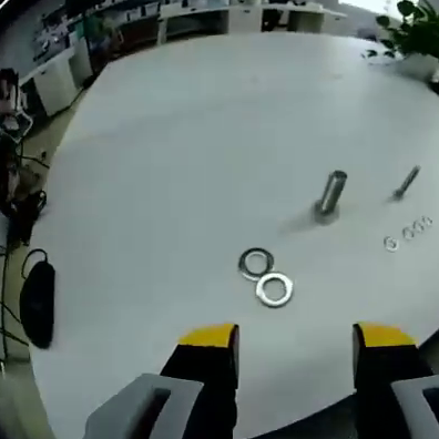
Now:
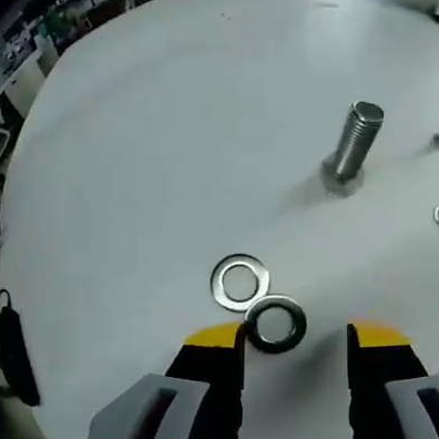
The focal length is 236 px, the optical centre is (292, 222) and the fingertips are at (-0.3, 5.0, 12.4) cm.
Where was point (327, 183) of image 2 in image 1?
[315, 215]
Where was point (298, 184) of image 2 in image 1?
[295, 216]
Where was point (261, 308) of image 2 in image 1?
[267, 280]
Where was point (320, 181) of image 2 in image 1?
[311, 214]
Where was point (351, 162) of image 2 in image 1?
[329, 203]
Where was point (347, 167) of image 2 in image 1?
[327, 206]
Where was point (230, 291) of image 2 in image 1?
[249, 268]
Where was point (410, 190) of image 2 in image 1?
[369, 225]
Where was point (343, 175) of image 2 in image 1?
[324, 211]
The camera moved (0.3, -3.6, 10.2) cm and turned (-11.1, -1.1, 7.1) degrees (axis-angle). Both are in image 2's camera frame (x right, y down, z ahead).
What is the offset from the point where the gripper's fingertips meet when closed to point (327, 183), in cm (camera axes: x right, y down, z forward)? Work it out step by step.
Match in image 1: (315, 215)
Lens distortion: too large to triangulate
Estimated depth ≈ 16.7 cm
Right of the camera = (x - centre x) * depth / focal length = (327 - 292) * 16.7 / 236 = 2.5 cm
Down from the camera = (y - centre y) * depth / focal length = (183 - 222) * 16.7 / 236 = -2.8 cm
Offset = (right, down, depth) - fingertips = (2.5, -2.8, 16.7) - (-0.3, 5.0, 12.4) = (2.8, -7.8, 4.3) cm
If I closed now, would that point be between the fingertips? no
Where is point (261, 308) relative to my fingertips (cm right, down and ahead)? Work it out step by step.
Match in image 1: (267, 280)
Lens distortion: small
With the camera's turn undone = (267, 280) rotated by (11.1, 1.1, -7.1) degrees = (277, 235)
Disparity in y = 235 - 308 = -73 px
Pixels from centre = 235 - 222 = 13 px
Depth = (focal length * move down - pixels from centre * move ahead) / disparity = (236 * (-3.6) - 13 * 10.2) / (-73) = (-849.6 - 132.6) / (-73) = -982.2 / (-73) = 13.5 cm
Right of the camera ≈ -1.9 cm
Down from the camera ≈ 5.2 cm
Offset = (right, down, depth) - fingertips = (-1.9, 5.2, 13.5) - (-0.3, 5.0, 12.4) = (-1.6, 0.2, 1.1) cm
If I closed now, would that point be between the fingertips? maybe
